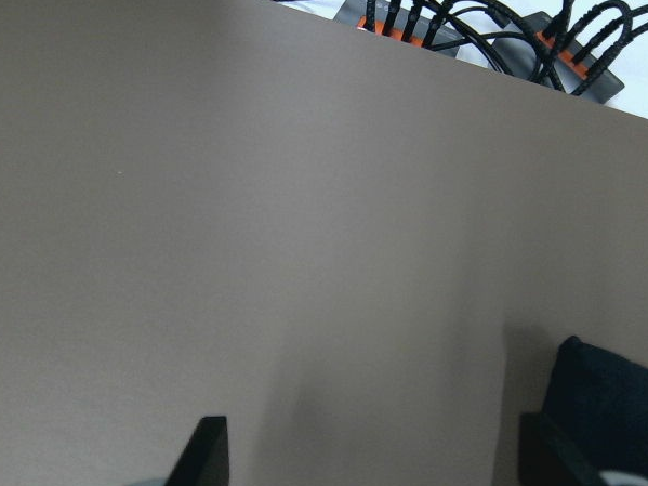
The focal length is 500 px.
Prompt: does the camera sit more than 51 cm from point (114, 129)
True or false?
Response: False

Prompt: Point (139, 100) or point (396, 417), farther from camera?
Response: Point (139, 100)

Prompt: How far does point (121, 206) sit from point (114, 129)? Round it.
Response: Around 4 cm

Prompt: Is distance camera to point (598, 449) smaller than 30 cm? True or false?
Response: True

Prompt: What depth would a depth sensor at the camera report for point (260, 331)? Round it.
Response: Around 22 cm

